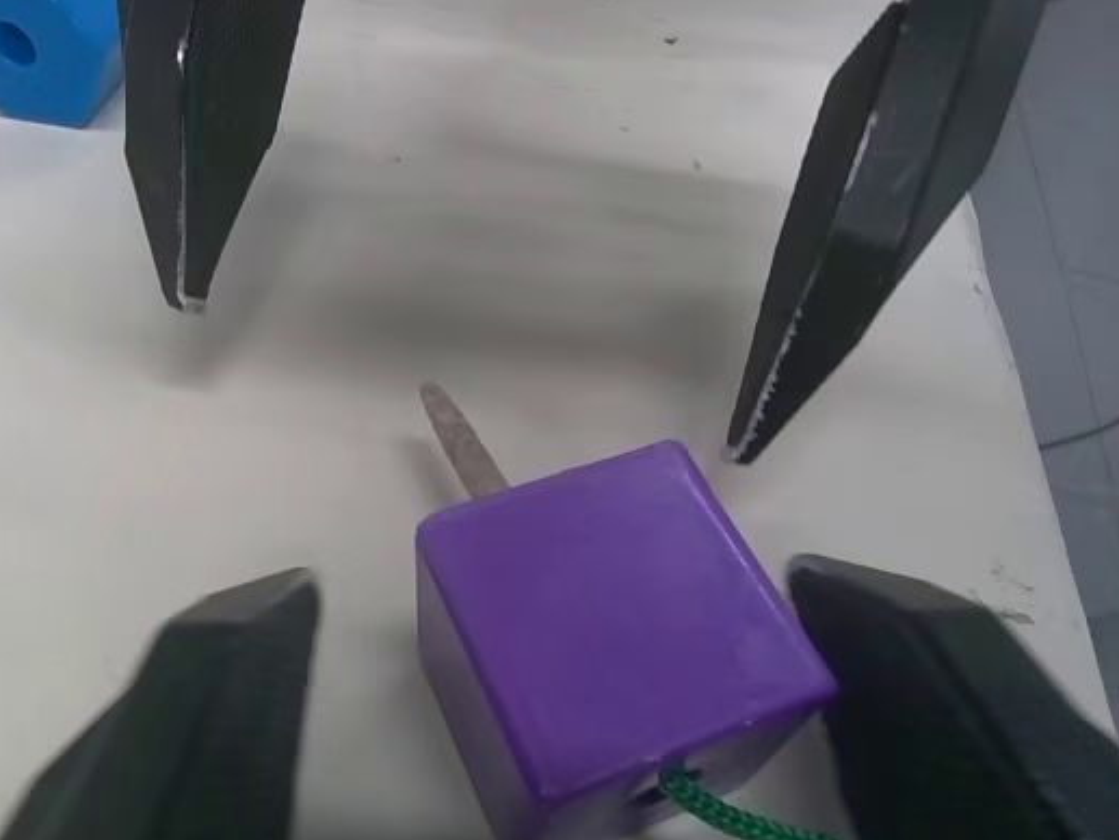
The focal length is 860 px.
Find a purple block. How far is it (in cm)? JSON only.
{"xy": [613, 646], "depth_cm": 8.2}
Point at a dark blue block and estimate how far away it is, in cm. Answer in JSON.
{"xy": [16, 48], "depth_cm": 14.9}
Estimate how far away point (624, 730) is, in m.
0.078
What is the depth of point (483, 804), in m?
0.094
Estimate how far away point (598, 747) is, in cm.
7.7
